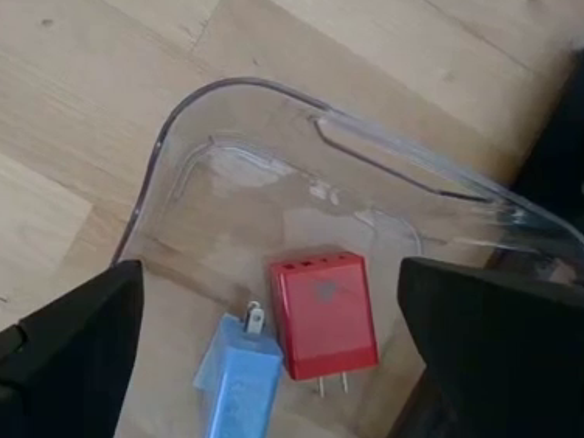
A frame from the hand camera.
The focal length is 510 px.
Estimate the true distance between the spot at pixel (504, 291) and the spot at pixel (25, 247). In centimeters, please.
24.0 cm
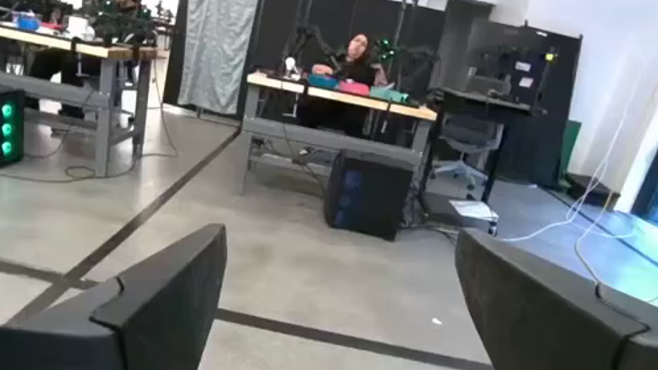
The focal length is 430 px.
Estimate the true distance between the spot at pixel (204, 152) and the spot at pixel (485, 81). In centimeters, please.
236.4 cm
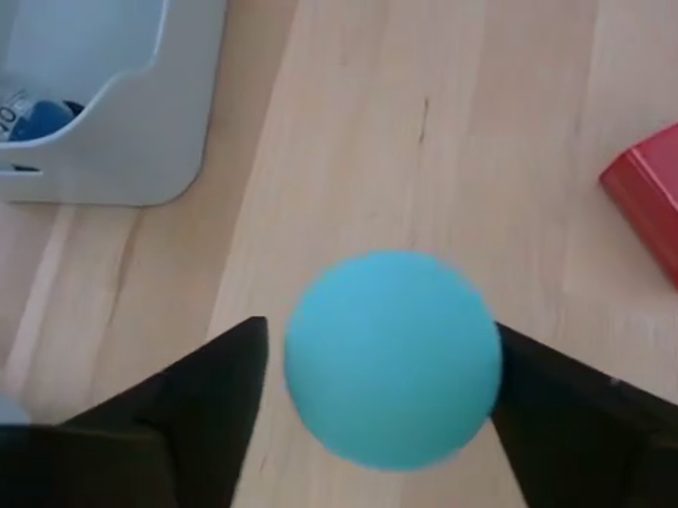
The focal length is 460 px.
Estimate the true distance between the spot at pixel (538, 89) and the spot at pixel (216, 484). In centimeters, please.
20.3 cm
